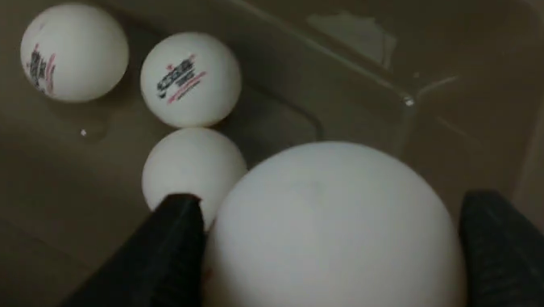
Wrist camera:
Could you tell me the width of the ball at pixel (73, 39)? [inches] About 1.5 inches
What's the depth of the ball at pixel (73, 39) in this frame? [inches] About 10.9 inches
